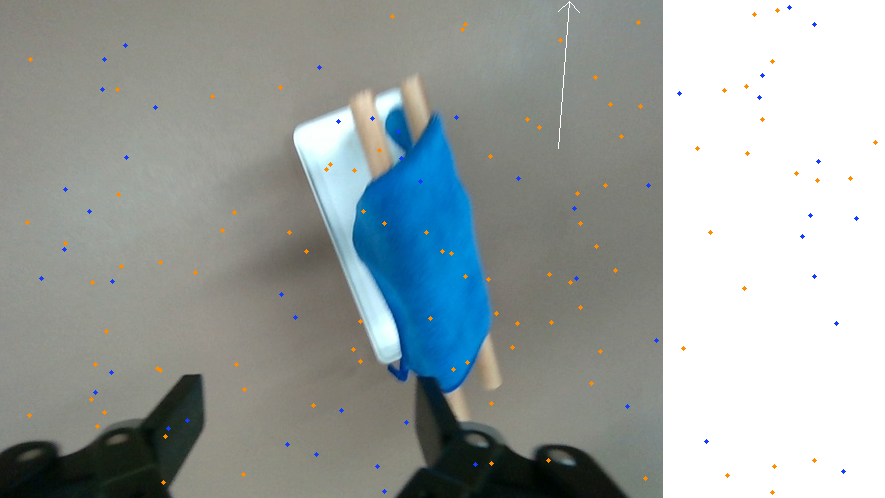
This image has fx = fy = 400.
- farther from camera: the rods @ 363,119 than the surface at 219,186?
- No
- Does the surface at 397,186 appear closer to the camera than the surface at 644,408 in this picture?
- Yes
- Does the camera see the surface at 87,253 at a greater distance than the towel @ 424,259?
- Yes
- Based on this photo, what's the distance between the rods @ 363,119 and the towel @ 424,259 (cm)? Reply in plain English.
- About 9 cm.
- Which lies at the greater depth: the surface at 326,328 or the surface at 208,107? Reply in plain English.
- Probably the surface at 326,328.
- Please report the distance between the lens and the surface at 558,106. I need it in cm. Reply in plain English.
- Roughly 38 cm from the viewpoint.
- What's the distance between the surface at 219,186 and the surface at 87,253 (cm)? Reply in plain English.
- Around 13 cm, point to point.
